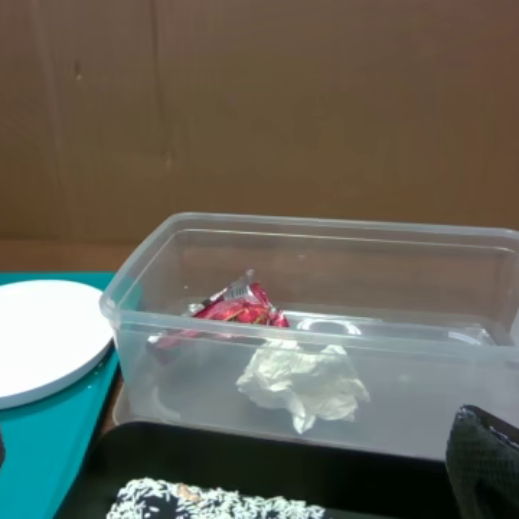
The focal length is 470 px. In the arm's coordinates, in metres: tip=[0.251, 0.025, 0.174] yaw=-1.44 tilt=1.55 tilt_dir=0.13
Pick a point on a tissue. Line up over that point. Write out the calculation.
Tissue: at (299, 381)
Where the gripper would land: below the picture
Offset right in the picture: about 0.046 m
Offset up in the picture: about 0.163 m
Picture right, in the arm's axes = (cos(yaw), sin(yaw)) = (cos(-1.44), sin(-1.44)) = (0.130, -0.991)
Picture up, in the arm's axes = (-sin(yaw), cos(yaw)) = (0.991, 0.130)
Move = offset right * picture right + offset up * picture up = 0.046 * (0.130, -0.991) + 0.163 * (0.991, 0.130) = (0.168, -0.024) m
Target = tip + move = (0.251, 0.025) + (0.168, -0.024) = (0.419, 0.001) m
Distance to move = sqrt(0.168^2 + (-0.024)^2) = 0.170 m
Lined up to begin with (within 0.02 m)? 0.170 >= 0.02, so no
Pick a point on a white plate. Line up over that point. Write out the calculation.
White plate: at (16, 339)
Where the gripper would land: below the picture
Offset right in the picture: about -0.195 m
Offset up in the picture: about 0.286 m
Picture right, in the arm's axes = (cos(yaw), sin(yaw)) = (cos(-1.44), sin(-1.44)) = (0.130, -0.991)
Picture up, in the arm's axes = (-sin(yaw), cos(yaw)) = (0.991, 0.130)
Move = offset right * picture right + offset up * picture up = -0.195 * (0.130, -0.991) + 0.286 * (0.991, 0.130) = (0.258, 0.230) m
Target = tip + move = (0.251, 0.025) + (0.258, 0.230) = (0.509, 0.255) m
Distance to move = sqrt(0.258^2 + 0.230^2) = 0.346 m
Lined up to begin with (within 0.02 m)? 0.346 >= 0.02, so no
